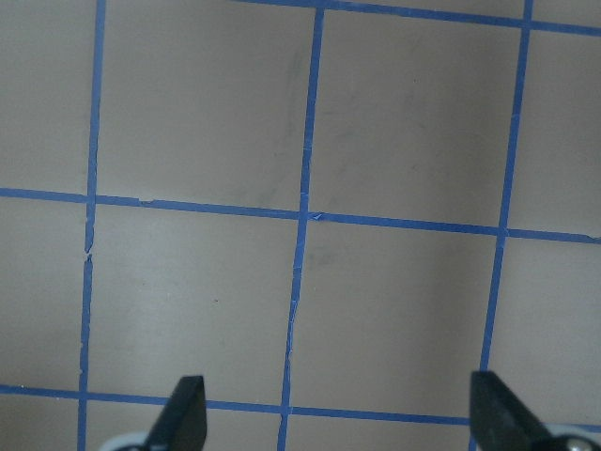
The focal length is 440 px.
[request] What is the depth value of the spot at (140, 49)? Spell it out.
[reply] four hundred eighty-four millimetres
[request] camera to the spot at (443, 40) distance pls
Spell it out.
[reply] four hundred ninety-one millimetres
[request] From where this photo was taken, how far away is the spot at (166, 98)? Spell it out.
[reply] four hundred ninety-one millimetres
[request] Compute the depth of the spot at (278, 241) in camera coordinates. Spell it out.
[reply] five hundred eleven millimetres
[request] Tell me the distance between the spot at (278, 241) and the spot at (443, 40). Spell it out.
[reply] two hundred ninety-five millimetres
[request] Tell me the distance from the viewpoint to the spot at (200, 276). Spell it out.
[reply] five hundred fourteen millimetres
